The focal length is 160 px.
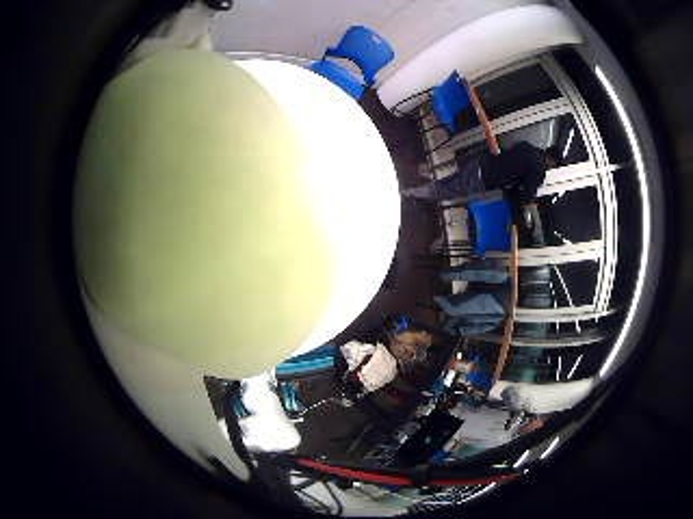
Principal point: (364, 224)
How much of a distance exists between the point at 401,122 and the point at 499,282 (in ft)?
7.839

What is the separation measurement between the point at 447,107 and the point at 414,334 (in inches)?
79.96

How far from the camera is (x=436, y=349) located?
3.851ft

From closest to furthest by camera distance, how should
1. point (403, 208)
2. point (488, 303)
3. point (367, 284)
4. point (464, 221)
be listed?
point (367, 284) < point (488, 303) < point (403, 208) < point (464, 221)

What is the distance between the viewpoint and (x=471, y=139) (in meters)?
2.174

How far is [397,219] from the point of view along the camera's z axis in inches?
26.99

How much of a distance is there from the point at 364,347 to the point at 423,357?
62.6cm

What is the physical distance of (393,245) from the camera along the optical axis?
0.643 metres

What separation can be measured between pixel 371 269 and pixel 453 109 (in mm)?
1611

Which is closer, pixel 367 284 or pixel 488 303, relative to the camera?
pixel 367 284

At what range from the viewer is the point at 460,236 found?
7.837ft

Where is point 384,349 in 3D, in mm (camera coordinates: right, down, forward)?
(135, 1031, 1065)

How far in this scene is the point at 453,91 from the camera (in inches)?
45.14

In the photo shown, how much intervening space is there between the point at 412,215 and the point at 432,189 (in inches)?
20.82

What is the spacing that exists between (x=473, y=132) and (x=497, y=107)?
0.776 metres

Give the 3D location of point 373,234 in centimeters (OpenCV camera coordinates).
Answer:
(2.3, 5.4, 60.1)

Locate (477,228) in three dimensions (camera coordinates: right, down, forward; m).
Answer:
(0.994, 0.072, 1.281)

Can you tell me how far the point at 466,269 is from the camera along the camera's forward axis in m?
1.281

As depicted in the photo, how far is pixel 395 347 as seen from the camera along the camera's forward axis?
1022mm

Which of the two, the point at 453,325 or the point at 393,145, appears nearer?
the point at 453,325

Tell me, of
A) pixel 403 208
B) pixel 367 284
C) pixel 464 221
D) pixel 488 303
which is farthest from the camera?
pixel 464 221

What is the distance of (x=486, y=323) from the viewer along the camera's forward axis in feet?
3.565
